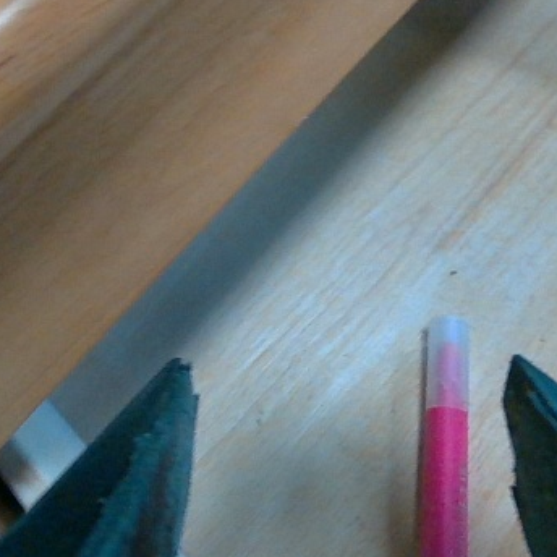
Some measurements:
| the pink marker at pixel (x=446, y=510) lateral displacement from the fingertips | Right 5.2 cm. |
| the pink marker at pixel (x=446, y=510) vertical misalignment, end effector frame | Down 12.2 cm. |
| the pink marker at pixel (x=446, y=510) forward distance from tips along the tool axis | 7.5 cm. |
